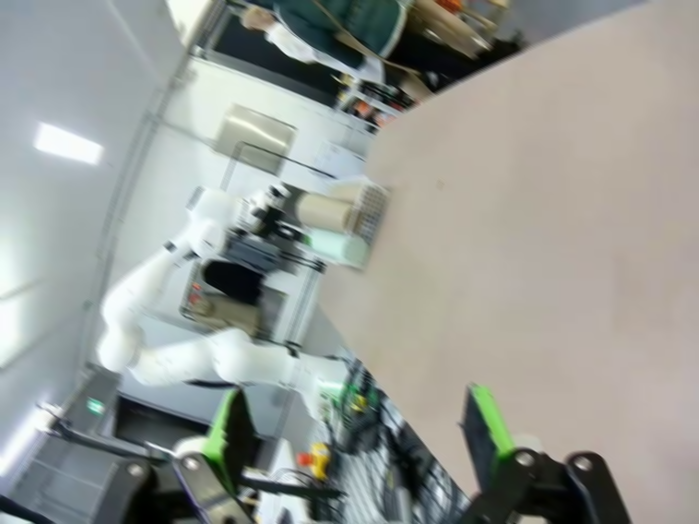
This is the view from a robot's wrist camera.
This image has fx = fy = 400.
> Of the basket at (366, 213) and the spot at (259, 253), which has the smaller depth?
The basket at (366, 213).
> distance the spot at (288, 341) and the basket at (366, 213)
3.85m.
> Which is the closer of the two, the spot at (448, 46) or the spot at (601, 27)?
The spot at (601, 27).
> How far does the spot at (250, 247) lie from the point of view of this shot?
4.12m.
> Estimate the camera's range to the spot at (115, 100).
2.69m.
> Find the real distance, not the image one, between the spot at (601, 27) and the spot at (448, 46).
2.02m.
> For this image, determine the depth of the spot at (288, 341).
4.56m.
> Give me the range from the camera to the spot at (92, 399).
4.01m.
